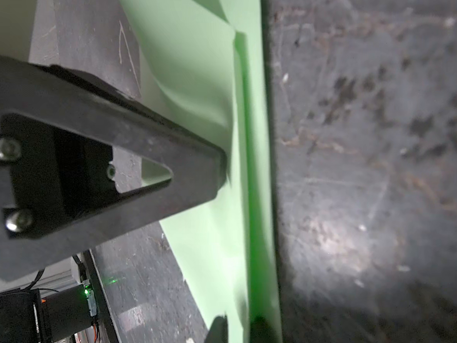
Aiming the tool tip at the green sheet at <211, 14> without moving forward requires 0.008 m left and 0.095 m up.
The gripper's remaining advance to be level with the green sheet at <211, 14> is 0.036 m.
